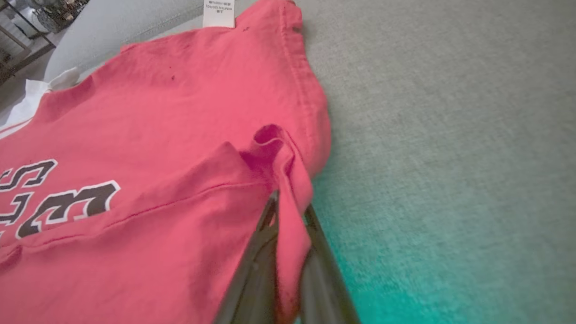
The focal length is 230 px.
[request] How far does the spot at (346,249) lie from the point of view of this shot?
1. 10.1cm 2. 5.3cm
[reply] 1.
[request] How far does the spot at (79,130) lie from the point of view of this shot?
1. 32.9cm 2. 19.1cm 3. 11.1cm
[reply] 2.
[request] How far does the spot at (121,238) lie from the point of view of this shot?
1. 19.8cm 2. 11.7cm
[reply] 2.
[request] How far does the spot at (296,271) lie from the point of view of this shot?
1. 6.7cm 2. 10.1cm
[reply] 1.
